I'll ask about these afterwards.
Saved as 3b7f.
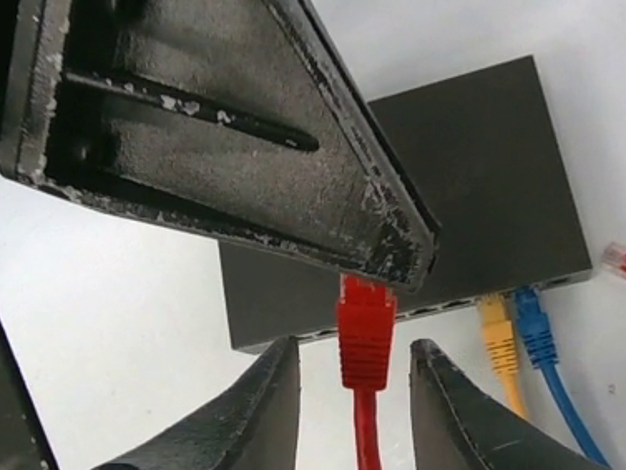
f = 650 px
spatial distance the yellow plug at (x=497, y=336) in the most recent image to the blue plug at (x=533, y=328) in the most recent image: 15 millimeters.
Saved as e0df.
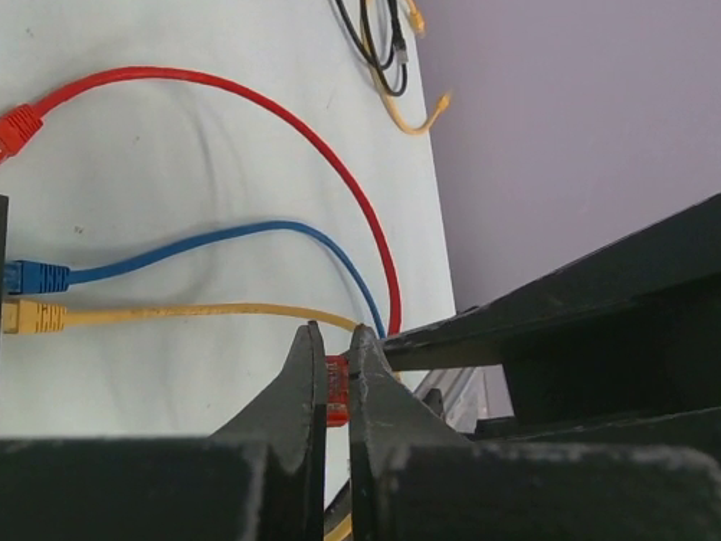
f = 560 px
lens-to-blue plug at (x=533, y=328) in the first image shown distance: 259 millimeters.
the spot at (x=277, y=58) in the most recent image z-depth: 406 millimeters.
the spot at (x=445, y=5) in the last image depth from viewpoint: 718 millimeters.
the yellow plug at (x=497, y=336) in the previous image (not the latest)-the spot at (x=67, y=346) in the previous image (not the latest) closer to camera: The yellow plug at (x=497, y=336) in the previous image (not the latest).
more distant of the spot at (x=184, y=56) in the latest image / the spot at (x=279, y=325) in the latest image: The spot at (x=279, y=325) in the latest image.
